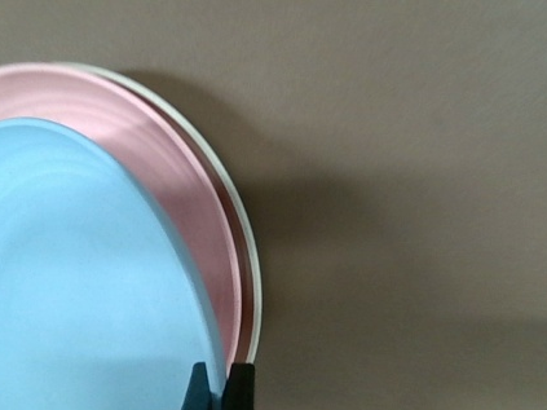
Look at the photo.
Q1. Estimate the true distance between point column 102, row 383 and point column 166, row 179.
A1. 0.087 m

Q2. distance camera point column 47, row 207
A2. 0.196 m

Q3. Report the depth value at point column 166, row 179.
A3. 0.211 m

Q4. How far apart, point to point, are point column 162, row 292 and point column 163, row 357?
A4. 0.025 m

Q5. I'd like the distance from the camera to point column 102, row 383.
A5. 0.199 m

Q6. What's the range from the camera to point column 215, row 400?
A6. 0.138 m

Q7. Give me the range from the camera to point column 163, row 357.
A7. 0.187 m

